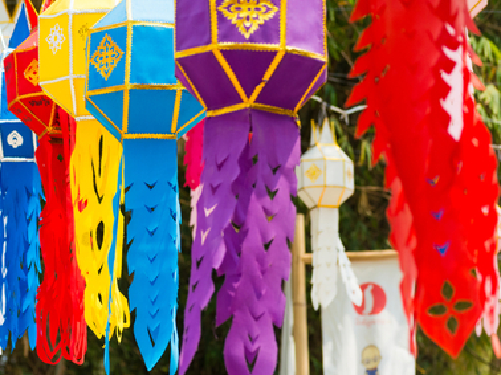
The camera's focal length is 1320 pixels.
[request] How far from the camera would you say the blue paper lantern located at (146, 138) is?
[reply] 2.36 meters
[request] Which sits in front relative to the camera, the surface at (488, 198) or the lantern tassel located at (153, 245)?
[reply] the surface at (488, 198)
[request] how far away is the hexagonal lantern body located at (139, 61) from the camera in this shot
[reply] 2.30 meters
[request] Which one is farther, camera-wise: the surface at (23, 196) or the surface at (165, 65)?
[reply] the surface at (23, 196)
